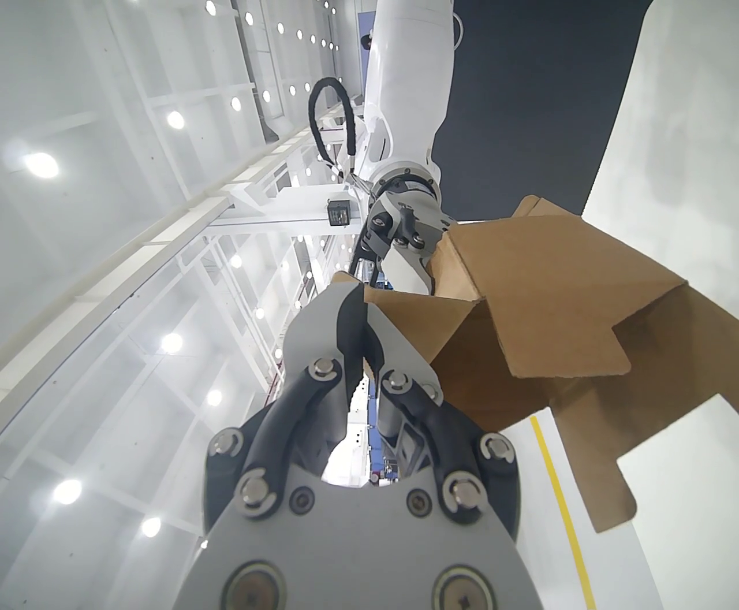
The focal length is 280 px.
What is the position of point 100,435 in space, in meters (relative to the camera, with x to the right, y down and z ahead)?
(-4.807, 2.344, 4.766)

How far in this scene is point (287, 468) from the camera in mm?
68

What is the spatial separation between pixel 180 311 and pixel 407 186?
7416 millimetres

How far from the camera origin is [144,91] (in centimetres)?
513.8

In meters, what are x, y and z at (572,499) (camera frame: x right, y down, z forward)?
(1.203, 1.082, 1.467)

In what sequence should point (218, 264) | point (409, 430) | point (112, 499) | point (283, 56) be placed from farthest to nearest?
1. point (283, 56)
2. point (218, 264)
3. point (112, 499)
4. point (409, 430)

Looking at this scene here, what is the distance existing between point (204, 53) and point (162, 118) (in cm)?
222.1

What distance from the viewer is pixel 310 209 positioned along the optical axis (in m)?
7.677

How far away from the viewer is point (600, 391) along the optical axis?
114mm

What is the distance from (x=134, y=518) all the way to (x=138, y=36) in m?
9.668

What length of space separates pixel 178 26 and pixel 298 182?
14.777 ft

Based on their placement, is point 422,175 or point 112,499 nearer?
point 422,175

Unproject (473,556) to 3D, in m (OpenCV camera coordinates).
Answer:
(0.023, 0.051, 0.053)

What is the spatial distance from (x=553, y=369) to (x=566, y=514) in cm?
218.9

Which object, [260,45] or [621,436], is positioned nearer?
[621,436]

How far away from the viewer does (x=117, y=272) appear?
4.795 metres

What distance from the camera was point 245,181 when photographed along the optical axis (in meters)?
7.658

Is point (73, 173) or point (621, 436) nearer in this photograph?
point (621, 436)

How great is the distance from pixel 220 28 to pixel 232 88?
4.527ft

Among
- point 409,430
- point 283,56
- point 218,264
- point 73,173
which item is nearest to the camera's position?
point 409,430

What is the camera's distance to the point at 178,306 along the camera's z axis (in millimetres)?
6257

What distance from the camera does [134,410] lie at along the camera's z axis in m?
5.418

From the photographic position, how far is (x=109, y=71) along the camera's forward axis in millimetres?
4525
